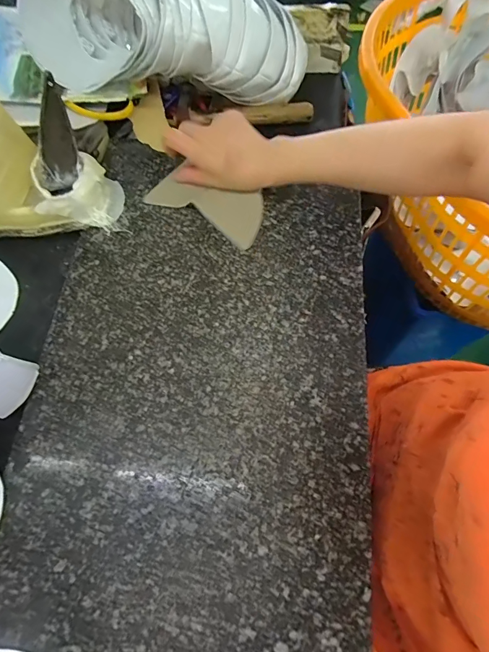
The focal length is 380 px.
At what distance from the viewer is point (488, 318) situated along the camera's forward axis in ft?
2.10

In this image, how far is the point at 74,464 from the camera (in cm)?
36.5

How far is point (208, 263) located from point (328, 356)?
0.579 ft

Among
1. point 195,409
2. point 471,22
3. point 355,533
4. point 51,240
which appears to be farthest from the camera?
point 471,22

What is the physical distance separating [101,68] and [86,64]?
0.02 metres

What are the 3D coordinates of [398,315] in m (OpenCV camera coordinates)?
(0.366, -0.026, 0.901)

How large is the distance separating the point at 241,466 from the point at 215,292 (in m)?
0.19

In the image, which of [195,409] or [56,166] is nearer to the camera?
[195,409]

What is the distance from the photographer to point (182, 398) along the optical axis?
1.270ft

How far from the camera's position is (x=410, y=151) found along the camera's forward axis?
35.6 cm

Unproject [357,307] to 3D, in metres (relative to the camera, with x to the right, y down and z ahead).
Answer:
(0.124, -0.021, 0.417)

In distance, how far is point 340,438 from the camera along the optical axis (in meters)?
0.36

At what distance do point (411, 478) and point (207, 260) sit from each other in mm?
328

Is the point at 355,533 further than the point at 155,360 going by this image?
No

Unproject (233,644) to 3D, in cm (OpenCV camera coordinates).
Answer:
(-0.9, 25.7, 30.6)

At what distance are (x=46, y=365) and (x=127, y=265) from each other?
145 millimetres

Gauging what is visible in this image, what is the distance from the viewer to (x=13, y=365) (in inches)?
14.31

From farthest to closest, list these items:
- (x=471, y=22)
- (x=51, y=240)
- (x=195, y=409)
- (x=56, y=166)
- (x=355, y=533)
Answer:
(x=471, y=22)
(x=51, y=240)
(x=56, y=166)
(x=195, y=409)
(x=355, y=533)

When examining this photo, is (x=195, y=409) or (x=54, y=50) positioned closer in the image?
(x=195, y=409)

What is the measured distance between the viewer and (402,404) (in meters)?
0.48

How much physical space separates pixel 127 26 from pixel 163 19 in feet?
0.30

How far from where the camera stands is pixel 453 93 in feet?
2.48

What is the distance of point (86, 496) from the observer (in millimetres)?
354
